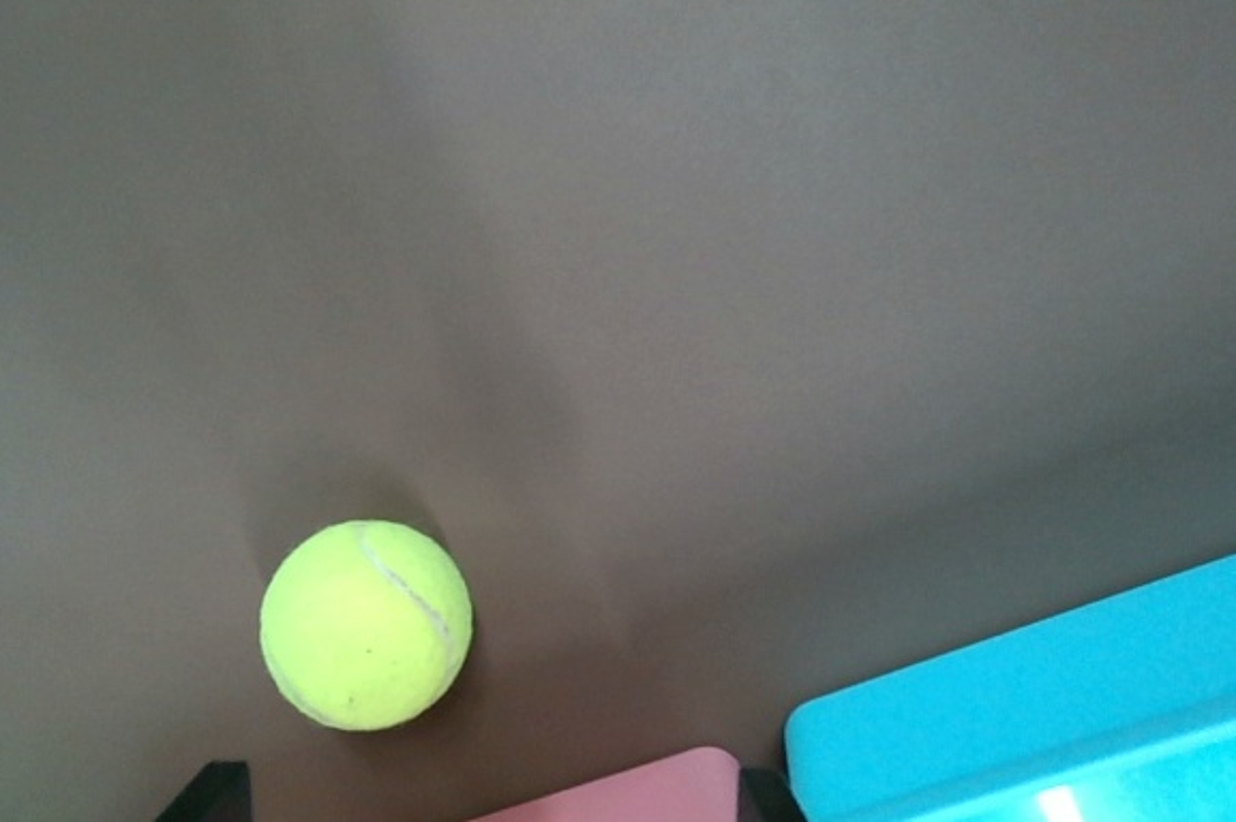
(1) Hey, how wide's the yellow-green tennis ball? Answer in a sentence.
Solution: The width of the yellow-green tennis ball is 6.5 cm.
(2) What distance is the yellow-green tennis ball from the camera at? Answer in a sentence.
Solution: From the viewpoint of this photo, the yellow-green tennis ball is 24.7 cm away.
